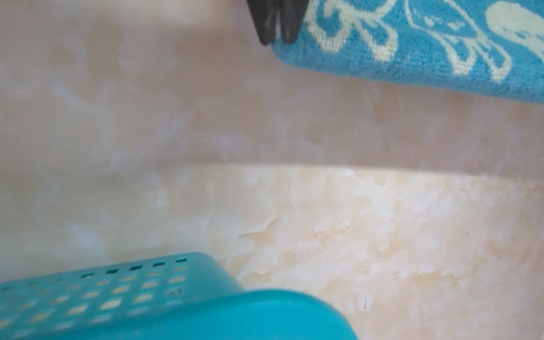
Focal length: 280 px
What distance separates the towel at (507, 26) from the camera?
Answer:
0.153 m
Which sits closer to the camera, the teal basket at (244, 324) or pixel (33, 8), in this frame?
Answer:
the teal basket at (244, 324)
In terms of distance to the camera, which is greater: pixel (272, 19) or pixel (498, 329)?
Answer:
pixel (498, 329)
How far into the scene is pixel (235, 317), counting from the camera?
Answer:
0.062 m
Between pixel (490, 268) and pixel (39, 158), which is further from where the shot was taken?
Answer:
pixel (490, 268)
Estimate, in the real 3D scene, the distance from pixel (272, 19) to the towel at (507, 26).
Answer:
0.147 m
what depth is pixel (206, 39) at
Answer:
0.148 m
